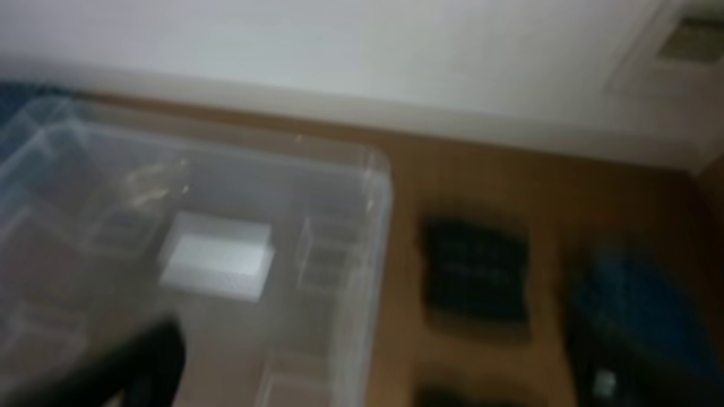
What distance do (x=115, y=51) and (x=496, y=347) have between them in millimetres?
715

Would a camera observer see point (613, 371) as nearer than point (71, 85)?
Yes

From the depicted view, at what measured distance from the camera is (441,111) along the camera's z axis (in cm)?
62.5

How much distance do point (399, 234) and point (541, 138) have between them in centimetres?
33.0

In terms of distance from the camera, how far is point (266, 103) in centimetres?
62.1

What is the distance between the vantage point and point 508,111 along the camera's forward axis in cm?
61.5

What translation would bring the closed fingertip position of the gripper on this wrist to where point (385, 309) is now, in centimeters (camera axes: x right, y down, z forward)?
(3.1, 9.1, 33.5)

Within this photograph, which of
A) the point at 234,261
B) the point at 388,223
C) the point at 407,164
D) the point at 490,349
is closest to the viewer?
the point at 490,349

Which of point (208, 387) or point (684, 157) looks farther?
point (684, 157)

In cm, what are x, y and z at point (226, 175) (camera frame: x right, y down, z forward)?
(-15.4, -3.1, 42.9)

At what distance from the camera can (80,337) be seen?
38.9 centimetres

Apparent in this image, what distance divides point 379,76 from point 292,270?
0.341m

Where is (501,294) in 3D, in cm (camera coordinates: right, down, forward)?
(16.5, 10.7, 42.2)

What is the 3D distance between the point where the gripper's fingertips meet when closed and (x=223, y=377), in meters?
0.347

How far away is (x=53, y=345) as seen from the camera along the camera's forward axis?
1.255 ft

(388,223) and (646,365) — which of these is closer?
(646,365)

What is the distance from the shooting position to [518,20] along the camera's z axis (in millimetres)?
498

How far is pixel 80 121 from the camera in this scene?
0.397 m

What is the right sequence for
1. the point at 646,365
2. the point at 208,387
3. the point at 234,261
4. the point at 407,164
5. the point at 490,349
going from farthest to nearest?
the point at 407,164 → the point at 234,261 → the point at 490,349 → the point at 208,387 → the point at 646,365

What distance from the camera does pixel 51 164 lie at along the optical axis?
41.2cm

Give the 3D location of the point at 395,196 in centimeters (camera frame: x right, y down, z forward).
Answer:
(5.2, -0.9, 52.3)

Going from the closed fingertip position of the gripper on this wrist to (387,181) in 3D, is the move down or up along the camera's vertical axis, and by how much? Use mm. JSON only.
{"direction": "up", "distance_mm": 55}

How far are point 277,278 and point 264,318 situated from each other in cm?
4.8

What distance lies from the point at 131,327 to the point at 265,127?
333 millimetres

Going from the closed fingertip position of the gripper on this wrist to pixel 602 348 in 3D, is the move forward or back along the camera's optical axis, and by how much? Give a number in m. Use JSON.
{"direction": "back", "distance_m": 0.021}

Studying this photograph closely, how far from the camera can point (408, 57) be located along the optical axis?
0.559 m

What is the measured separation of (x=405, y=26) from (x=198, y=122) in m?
0.349
